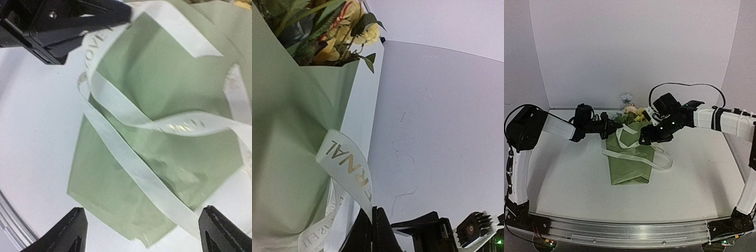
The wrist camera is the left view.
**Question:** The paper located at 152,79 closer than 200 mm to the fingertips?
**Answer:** yes

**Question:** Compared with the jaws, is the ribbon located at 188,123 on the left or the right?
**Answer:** right

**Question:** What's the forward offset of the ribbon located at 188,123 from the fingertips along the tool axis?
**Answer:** about 4.1 in

